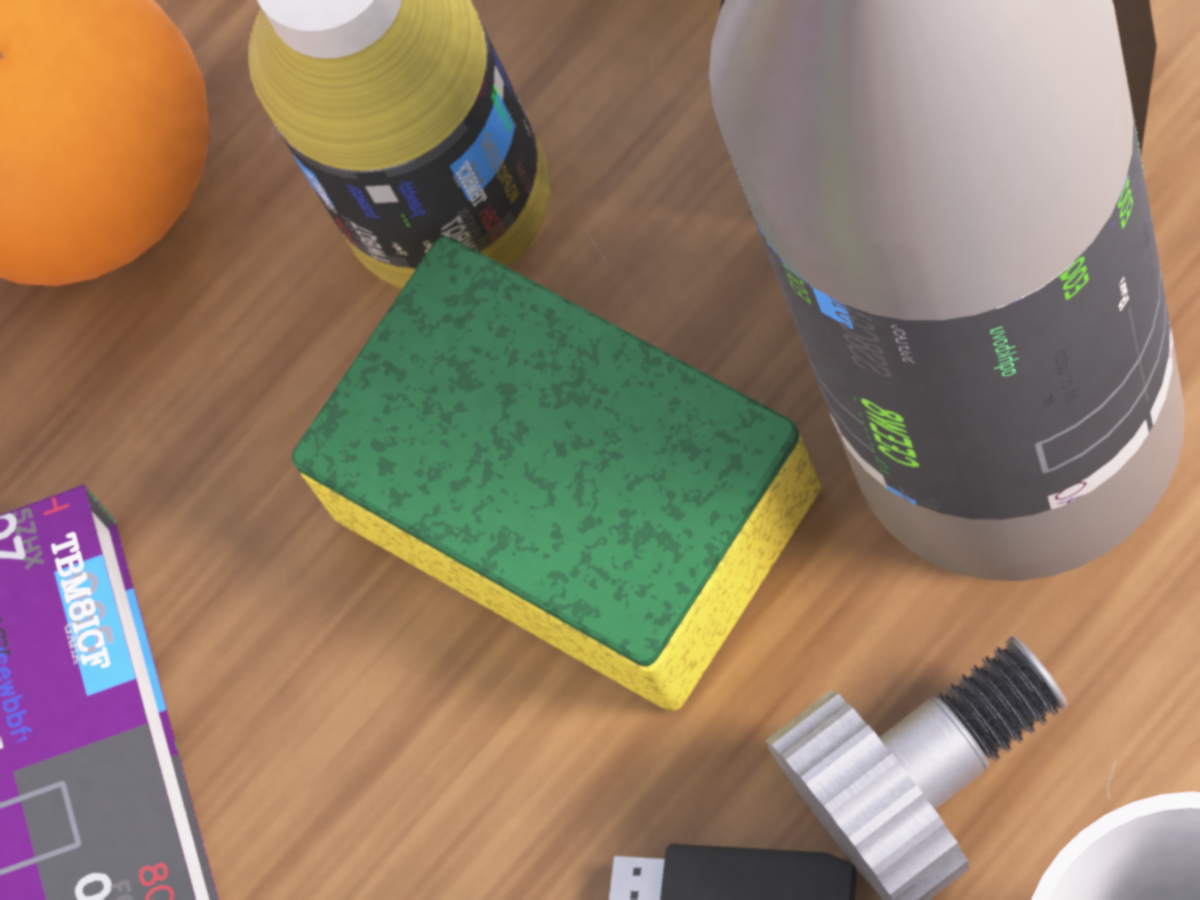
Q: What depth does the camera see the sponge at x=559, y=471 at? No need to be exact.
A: 36 in.
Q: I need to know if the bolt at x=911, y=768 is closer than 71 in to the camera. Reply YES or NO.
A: YES.
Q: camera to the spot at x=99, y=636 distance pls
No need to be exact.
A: 37 in.
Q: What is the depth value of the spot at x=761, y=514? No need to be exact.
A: 36 in.
